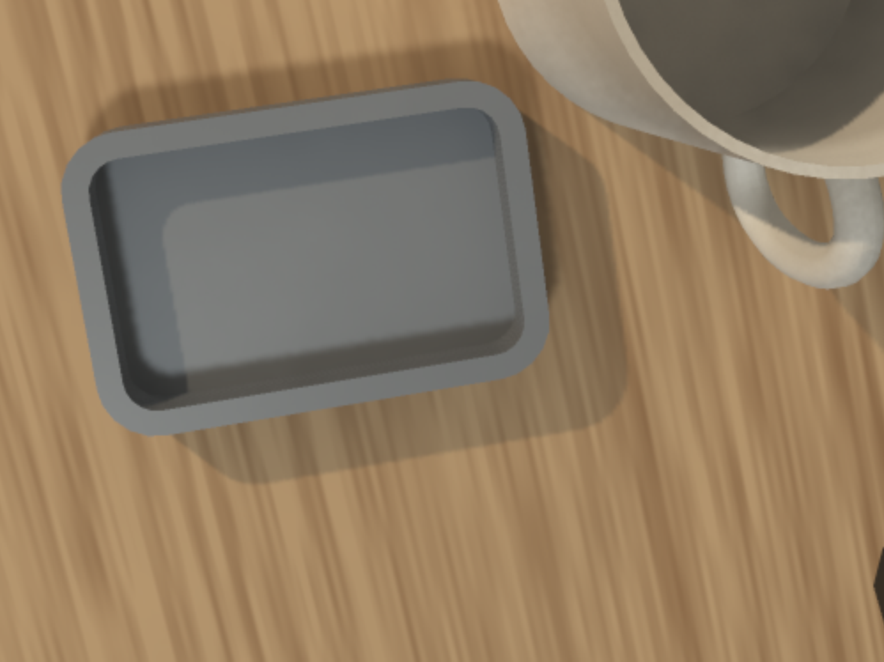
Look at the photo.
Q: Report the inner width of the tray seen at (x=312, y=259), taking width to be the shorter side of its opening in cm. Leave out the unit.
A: 6
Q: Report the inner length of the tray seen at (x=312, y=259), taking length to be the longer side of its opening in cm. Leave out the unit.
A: 10
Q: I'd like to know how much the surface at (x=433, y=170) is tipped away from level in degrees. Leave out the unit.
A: 0
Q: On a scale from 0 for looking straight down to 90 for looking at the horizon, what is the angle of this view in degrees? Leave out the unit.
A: 14
